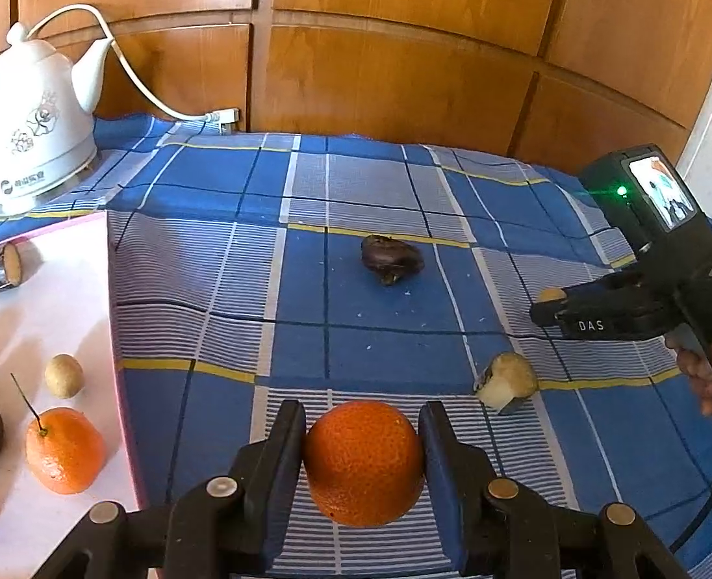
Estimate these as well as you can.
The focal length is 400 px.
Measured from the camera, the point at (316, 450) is 3.9 inches away.
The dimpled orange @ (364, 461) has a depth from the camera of 3.7 inches.
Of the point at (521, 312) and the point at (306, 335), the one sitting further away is the point at (521, 312).
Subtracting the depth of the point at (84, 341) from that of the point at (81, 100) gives 4.0 inches.
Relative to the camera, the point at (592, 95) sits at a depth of 19.3 inches.
